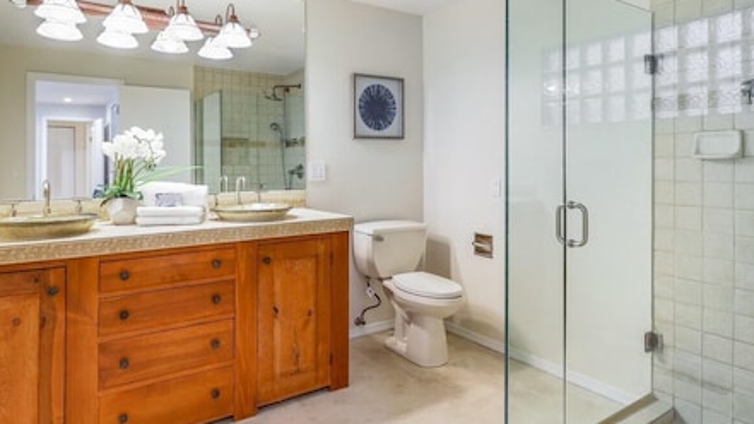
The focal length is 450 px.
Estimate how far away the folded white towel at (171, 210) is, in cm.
205.7
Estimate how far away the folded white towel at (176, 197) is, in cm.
220.3
